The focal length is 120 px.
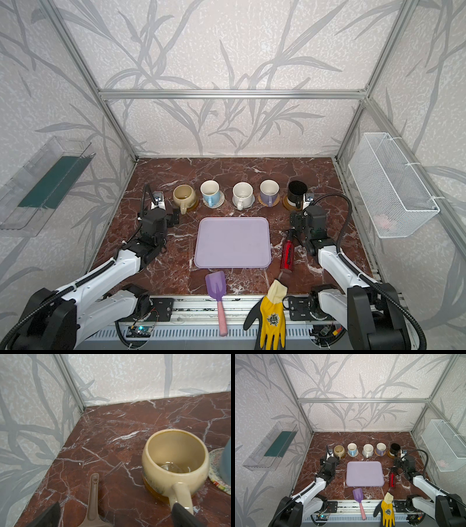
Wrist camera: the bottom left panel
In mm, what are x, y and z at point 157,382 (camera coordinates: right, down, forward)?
(162, -207, 455)

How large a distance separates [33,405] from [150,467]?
0.401 metres

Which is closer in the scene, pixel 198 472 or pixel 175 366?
pixel 198 472

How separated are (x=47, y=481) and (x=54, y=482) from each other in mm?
24

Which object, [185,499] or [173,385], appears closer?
[185,499]

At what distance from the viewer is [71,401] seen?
54.2 centimetres

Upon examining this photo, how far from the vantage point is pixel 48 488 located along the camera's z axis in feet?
0.990

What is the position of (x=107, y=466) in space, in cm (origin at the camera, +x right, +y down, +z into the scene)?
(-2.1, 6.4, 30.4)

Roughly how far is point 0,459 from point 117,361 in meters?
0.458

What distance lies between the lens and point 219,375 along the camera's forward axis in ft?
1.305

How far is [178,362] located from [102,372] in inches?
10.85

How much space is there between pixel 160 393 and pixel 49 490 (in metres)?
0.498

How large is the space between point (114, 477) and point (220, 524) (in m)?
0.200

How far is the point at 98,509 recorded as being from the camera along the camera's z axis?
237 millimetres

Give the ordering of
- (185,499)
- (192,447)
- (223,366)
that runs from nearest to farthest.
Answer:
(185,499)
(192,447)
(223,366)

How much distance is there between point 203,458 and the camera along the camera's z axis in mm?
162

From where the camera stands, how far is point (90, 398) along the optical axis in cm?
56.5

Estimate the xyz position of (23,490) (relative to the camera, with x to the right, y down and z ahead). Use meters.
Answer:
(-0.270, 0.140, 0.338)

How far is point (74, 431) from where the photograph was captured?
44.5 cm

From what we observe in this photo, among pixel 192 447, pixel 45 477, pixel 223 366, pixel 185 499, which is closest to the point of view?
pixel 185 499

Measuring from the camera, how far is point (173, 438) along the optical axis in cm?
20.9

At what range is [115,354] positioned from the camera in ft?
1.388

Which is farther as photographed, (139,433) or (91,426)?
(91,426)
